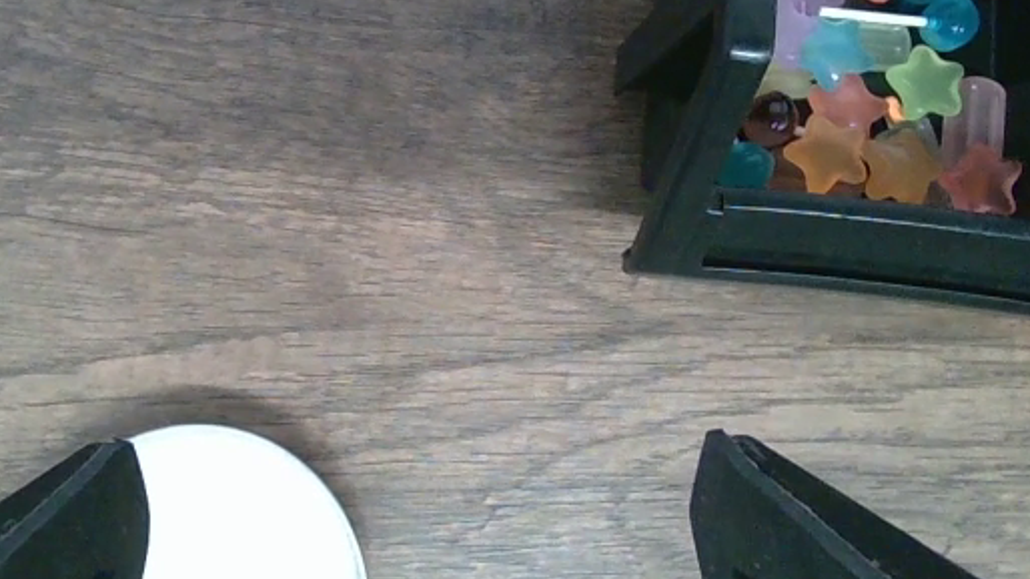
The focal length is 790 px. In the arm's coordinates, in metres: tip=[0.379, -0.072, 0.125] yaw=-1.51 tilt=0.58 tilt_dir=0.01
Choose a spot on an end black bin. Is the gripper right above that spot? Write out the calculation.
End black bin: at (766, 233)
Where the gripper would land: (406, 392)
Gap right in the picture ≈ 0.080 m
Gap up in the picture ≈ 0.038 m
Picture right, in the arm's axes = (cos(yaw), sin(yaw)) = (cos(-1.51), sin(-1.51)) = (0.061, -0.998)
Picture up, in the arm's axes = (-sin(yaw), cos(yaw)) = (0.998, 0.061)
Move = gap right · picture right + gap up · picture up = 0.080 · (0.061, -0.998) + 0.038 · (0.998, 0.061) = (0.043, -0.078) m
Target = tip + move = (0.379, -0.072) + (0.043, -0.078) = (0.422, -0.150) m
Length of the move = √(0.043² + (-0.078)²) = 0.089 m
Lined up (within 0.02 m)? 0.089 ≥ 0.02, so no
